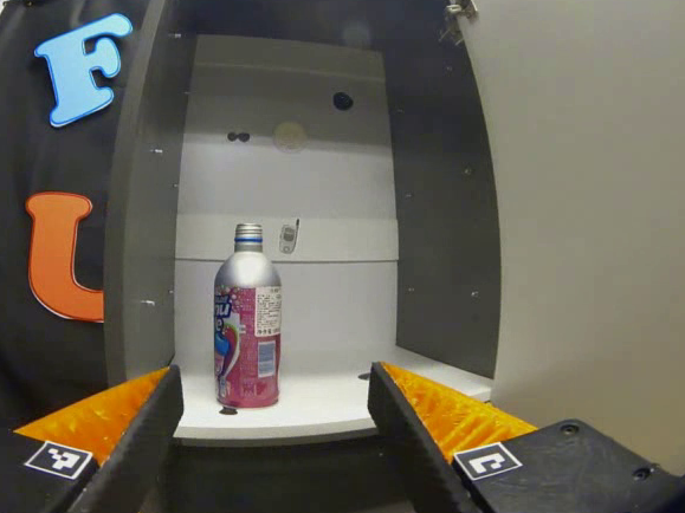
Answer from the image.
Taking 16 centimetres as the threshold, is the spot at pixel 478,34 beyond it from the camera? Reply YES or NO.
YES
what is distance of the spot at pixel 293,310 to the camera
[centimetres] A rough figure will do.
about 57 centimetres
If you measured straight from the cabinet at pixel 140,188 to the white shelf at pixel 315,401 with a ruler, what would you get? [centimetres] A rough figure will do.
about 28 centimetres
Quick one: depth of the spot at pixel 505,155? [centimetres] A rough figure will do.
about 35 centimetres
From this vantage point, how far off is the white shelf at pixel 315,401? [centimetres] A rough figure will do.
about 36 centimetres
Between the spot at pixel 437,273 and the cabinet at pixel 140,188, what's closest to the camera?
the cabinet at pixel 140,188
